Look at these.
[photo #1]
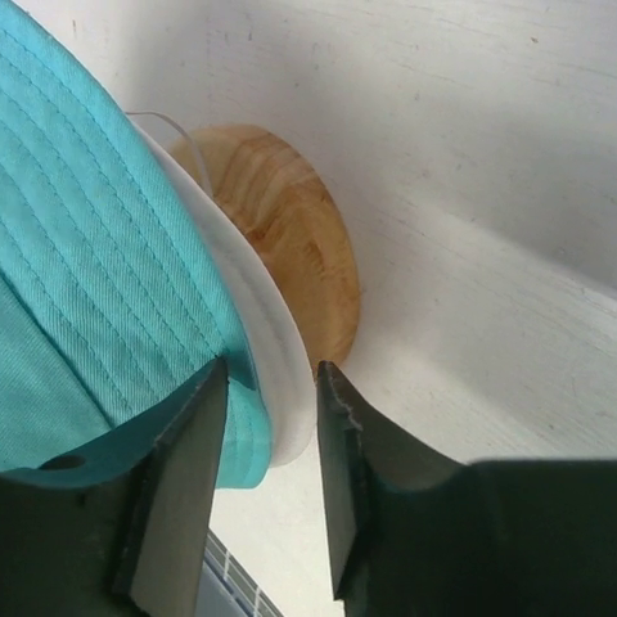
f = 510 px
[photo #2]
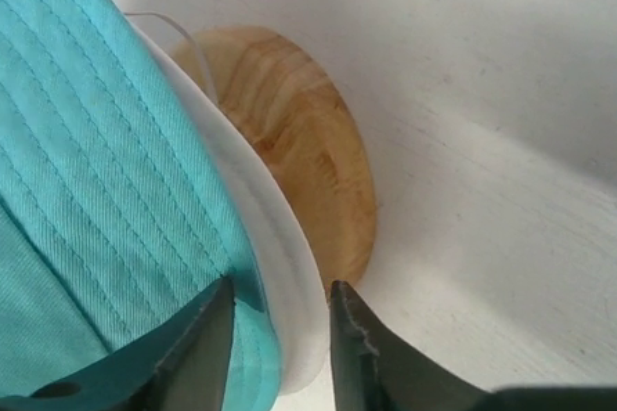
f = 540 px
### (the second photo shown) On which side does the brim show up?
left

